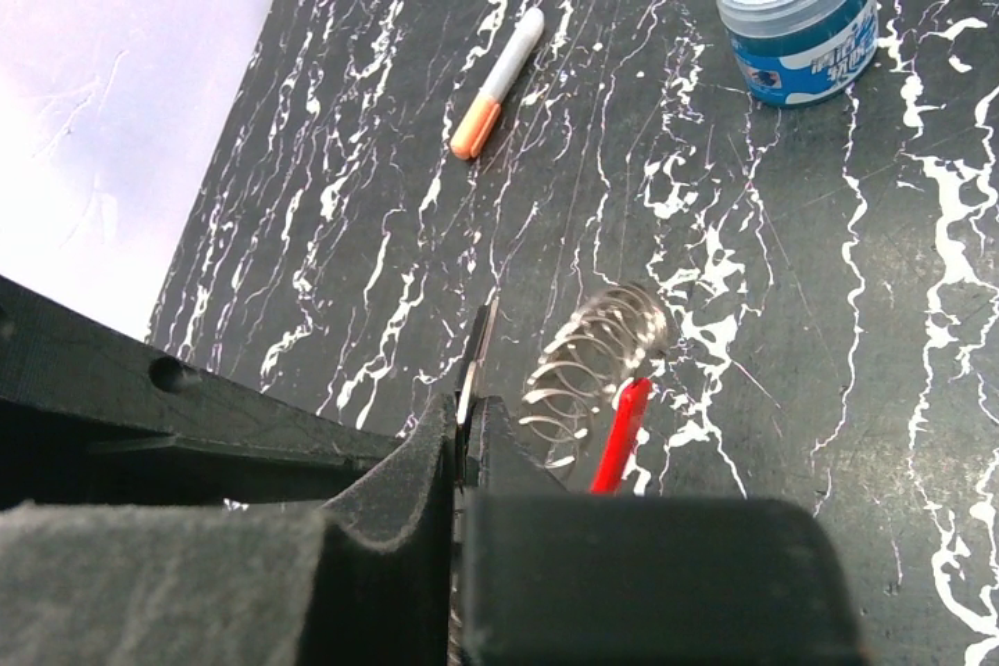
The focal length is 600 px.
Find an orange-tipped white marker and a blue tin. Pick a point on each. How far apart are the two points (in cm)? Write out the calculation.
Orange-tipped white marker: at (480, 117), depth ≈ 42.4 cm
Blue tin: at (804, 40), depth ≈ 27.0 cm
Difference across the image ≈ 15.3 cm
Depth difference = 42.4 − 27.0 = 15.4 cm
Distance = √(difference across the image² + depth difference²) = √(15.3² + 15.4²) = 21.7 cm
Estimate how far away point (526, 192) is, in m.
0.398
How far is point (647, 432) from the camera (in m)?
0.298
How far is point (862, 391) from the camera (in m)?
0.251
